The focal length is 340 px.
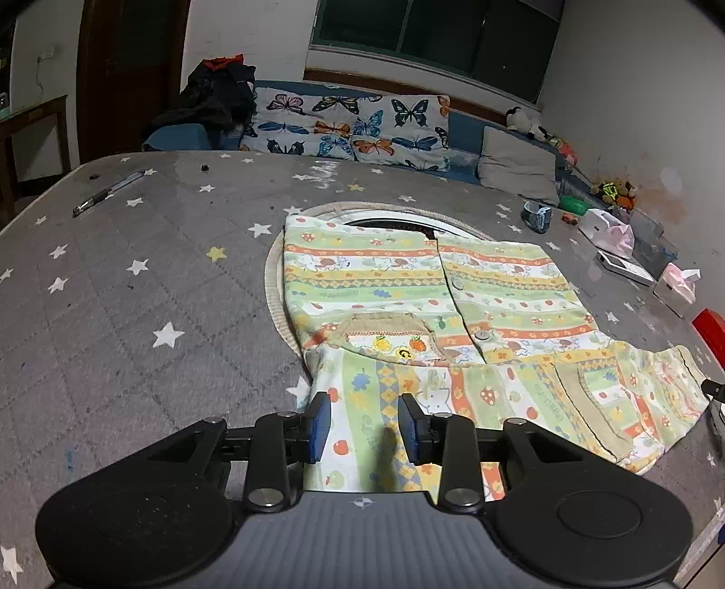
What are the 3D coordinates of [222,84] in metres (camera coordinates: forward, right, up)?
(1.233, -0.689, 1.136)

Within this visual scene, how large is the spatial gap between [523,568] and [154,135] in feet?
5.121

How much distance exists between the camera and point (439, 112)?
1689 mm

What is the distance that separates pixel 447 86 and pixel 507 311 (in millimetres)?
2618

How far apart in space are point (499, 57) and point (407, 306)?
318.5 cm

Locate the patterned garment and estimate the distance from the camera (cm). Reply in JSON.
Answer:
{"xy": [422, 317], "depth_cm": 27.5}

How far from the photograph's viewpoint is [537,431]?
8.6 centimetres

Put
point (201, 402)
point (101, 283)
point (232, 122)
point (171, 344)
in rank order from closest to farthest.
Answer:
point (201, 402), point (171, 344), point (101, 283), point (232, 122)

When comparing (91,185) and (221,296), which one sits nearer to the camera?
(221,296)

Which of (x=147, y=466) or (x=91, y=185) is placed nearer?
(x=147, y=466)

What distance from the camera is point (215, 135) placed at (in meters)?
1.275

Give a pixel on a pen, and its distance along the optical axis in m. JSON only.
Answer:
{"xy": [108, 191], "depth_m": 0.340}

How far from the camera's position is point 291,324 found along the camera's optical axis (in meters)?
0.242

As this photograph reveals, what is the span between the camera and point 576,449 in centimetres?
7.0

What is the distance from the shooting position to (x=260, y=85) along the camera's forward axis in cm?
152.8

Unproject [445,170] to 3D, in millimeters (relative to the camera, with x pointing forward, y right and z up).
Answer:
(1838, 484, 889)

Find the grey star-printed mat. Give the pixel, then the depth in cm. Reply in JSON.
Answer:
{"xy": [136, 294], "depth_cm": 22.7}

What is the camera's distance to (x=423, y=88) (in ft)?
6.871

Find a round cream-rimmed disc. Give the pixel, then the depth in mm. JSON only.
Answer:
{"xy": [272, 290], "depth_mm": 264}

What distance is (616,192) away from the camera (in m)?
1.640

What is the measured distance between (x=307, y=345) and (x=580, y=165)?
278.1 cm
